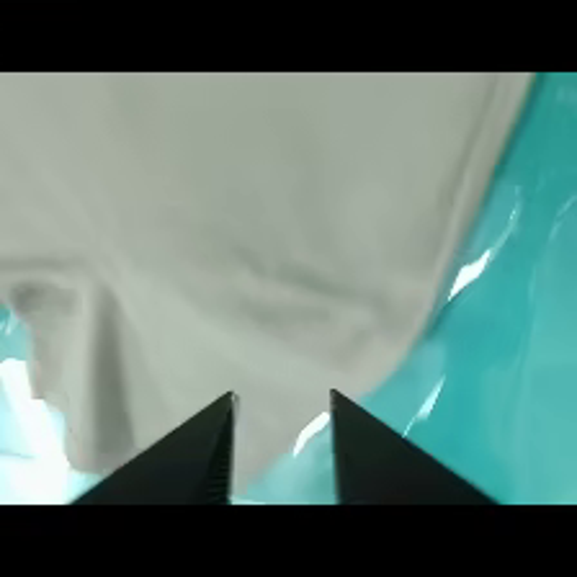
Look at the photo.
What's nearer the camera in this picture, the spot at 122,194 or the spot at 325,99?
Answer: spot at 325,99
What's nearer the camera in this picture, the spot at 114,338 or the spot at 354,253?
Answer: spot at 354,253
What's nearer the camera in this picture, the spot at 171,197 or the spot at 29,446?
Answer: spot at 171,197
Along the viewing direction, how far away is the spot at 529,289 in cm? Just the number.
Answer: 25.0
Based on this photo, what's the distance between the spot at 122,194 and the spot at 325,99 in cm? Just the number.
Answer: 11.4
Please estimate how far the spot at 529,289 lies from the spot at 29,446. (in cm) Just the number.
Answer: 34.9
